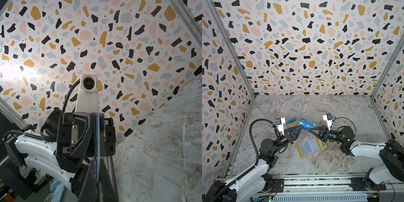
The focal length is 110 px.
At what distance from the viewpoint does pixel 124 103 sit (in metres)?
0.671

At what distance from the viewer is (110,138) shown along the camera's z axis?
0.689 feet

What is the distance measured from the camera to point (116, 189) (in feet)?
1.376

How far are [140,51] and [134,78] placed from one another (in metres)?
0.136

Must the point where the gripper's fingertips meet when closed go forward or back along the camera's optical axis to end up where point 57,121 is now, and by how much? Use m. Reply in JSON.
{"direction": "forward", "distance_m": 0.173}

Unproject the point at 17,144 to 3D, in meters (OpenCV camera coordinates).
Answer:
(-0.269, 0.130, 0.356)

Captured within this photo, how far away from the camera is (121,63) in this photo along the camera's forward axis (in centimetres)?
63.3

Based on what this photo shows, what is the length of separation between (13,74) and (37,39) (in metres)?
0.239

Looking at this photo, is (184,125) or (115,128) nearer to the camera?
(184,125)

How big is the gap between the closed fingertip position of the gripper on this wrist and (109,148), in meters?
0.105

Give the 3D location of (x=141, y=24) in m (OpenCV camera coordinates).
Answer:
(0.211, -0.377, 0.596)

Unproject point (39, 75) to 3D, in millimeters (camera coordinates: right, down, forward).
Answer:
(-364, -140, 648)

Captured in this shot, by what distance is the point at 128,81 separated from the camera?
0.648m

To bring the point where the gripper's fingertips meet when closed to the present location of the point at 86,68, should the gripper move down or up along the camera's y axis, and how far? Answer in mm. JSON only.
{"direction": "up", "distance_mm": 225}

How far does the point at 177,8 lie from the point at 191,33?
134 millimetres

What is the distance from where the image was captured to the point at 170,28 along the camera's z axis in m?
0.594

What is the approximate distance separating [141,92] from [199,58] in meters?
0.337

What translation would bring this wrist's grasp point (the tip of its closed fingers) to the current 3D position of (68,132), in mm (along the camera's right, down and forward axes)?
(-51, 1, 97)

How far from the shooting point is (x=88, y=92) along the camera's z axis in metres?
0.216

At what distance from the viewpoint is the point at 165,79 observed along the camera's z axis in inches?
25.19

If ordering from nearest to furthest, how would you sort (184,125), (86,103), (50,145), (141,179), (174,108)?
(86,103)
(50,145)
(141,179)
(184,125)
(174,108)

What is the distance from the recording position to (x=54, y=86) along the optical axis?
661mm

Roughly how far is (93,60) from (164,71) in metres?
0.395

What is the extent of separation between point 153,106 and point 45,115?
0.652m

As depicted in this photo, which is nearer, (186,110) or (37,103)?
(186,110)

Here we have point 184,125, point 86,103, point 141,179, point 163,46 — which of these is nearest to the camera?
point 86,103

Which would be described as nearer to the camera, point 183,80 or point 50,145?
point 50,145
